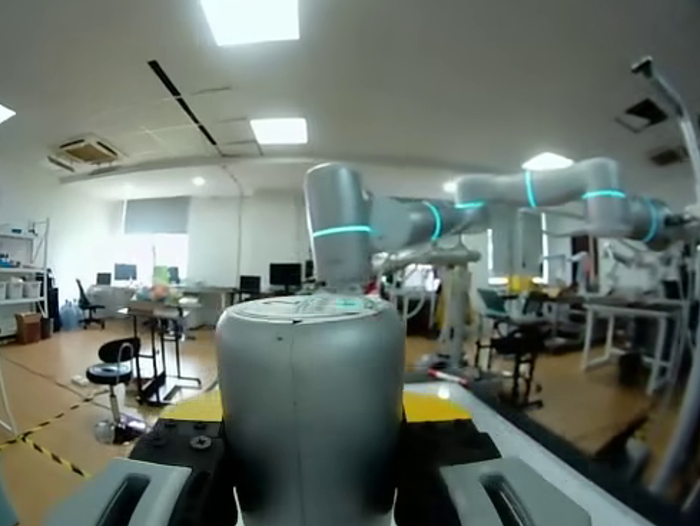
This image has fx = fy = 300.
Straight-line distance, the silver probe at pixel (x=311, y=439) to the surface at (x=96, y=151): 4.47 metres.
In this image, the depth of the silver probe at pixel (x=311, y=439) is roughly 0.06 metres.
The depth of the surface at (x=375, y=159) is 4.03 metres.
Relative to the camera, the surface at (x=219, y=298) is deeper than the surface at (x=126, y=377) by 3.39 metres.
